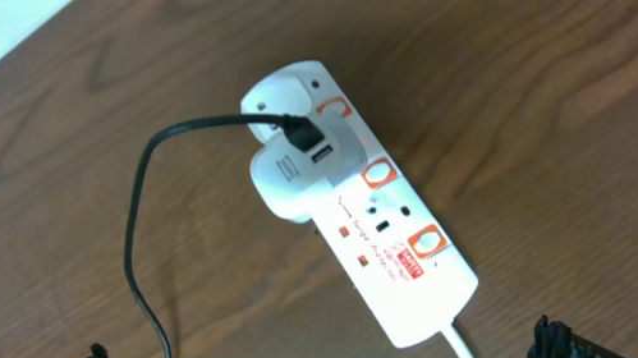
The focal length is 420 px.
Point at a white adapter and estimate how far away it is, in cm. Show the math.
Location: (335, 184)
Opposite edges: (359, 292), (443, 231)
Apparent size = √((443 - 359)² + (292 - 231)²) = 104 px
True size ≈ 6.5 cm
Depth = focal length · true size / apparent size = 420 · 6.5 / 104 = 26.2 cm
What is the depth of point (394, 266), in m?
0.26
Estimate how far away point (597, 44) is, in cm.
27.0
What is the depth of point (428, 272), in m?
0.25
